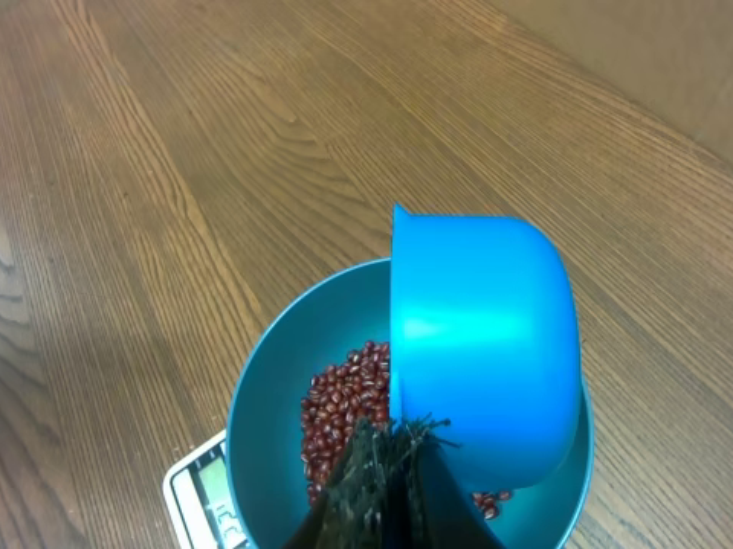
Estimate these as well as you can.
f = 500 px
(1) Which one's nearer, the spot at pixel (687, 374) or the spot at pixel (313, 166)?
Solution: the spot at pixel (687, 374)
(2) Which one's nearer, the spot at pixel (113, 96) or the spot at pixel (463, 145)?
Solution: the spot at pixel (463, 145)
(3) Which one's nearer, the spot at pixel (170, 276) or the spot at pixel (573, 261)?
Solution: the spot at pixel (573, 261)
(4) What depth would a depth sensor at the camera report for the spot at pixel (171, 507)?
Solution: 31.3 centimetres
